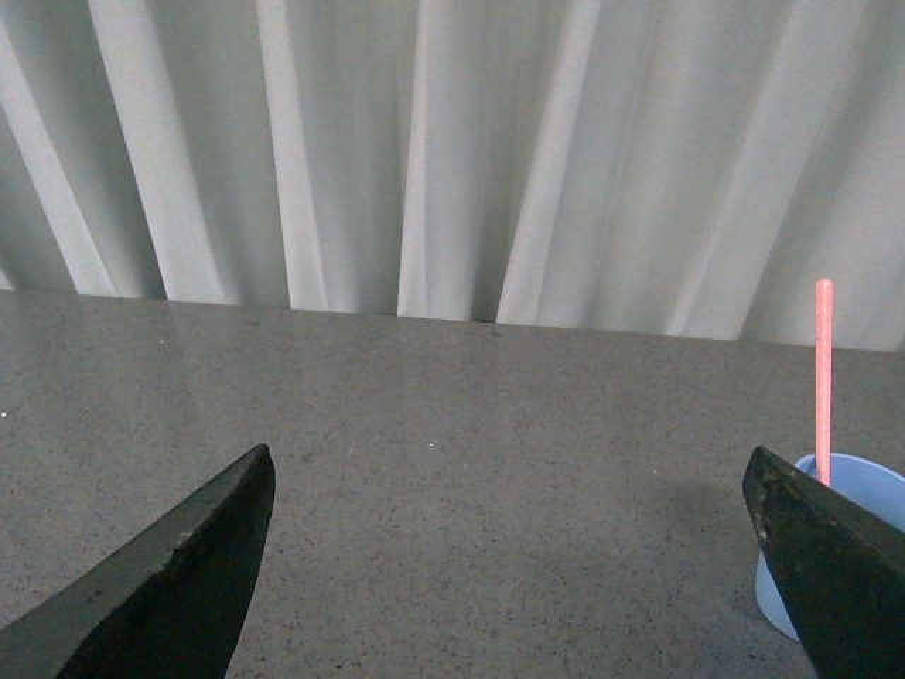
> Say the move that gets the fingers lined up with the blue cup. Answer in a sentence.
Lining up the fingers on the blue cup means moving them 24.5cm right and 17.2cm down.
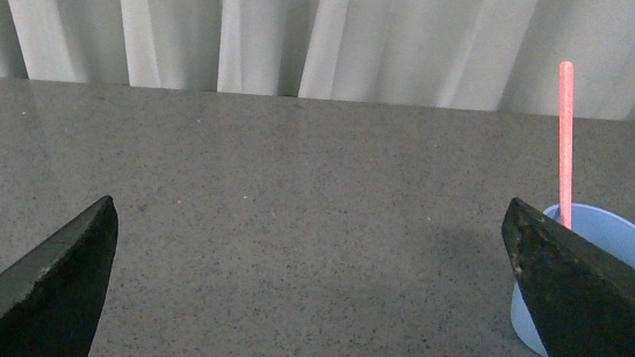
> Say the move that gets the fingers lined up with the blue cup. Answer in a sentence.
Lining up the fingers on the blue cup means moving them 24.5cm right and 17.3cm down.
